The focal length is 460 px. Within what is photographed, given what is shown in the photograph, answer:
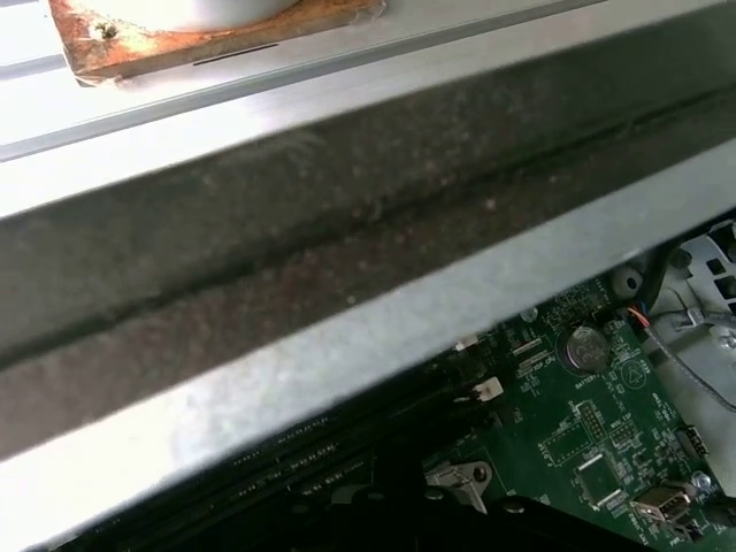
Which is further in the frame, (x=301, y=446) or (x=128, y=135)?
(x=128, y=135)

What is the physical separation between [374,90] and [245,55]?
67 mm

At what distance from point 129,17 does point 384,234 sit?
24.7 cm

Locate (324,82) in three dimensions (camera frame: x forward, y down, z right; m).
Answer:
(0.232, -0.102, -0.022)

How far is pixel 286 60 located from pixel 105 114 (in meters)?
0.091

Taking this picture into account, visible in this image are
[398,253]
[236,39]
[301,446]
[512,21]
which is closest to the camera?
[398,253]

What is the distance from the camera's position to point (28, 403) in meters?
0.025

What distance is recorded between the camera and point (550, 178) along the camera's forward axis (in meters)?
0.036

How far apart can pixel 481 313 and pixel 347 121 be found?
0.017 metres

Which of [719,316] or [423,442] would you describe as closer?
[423,442]

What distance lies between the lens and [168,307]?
0.028m

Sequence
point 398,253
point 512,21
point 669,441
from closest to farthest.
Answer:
point 398,253, point 669,441, point 512,21

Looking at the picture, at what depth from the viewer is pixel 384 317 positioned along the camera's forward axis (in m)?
0.031

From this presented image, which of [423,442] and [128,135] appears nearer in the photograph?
[423,442]

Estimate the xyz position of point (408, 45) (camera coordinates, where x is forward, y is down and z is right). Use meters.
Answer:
(0.248, -0.130, 0.022)

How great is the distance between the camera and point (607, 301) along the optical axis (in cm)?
20.9

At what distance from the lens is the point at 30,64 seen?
208mm

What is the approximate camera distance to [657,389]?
0.200 m

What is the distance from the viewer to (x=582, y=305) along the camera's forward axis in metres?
0.204

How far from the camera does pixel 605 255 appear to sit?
3.6 centimetres

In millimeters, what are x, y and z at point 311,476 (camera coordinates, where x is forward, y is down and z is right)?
(162, 70, -21)

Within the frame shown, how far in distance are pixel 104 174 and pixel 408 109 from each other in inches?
8.20

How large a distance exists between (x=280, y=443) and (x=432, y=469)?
5.8cm
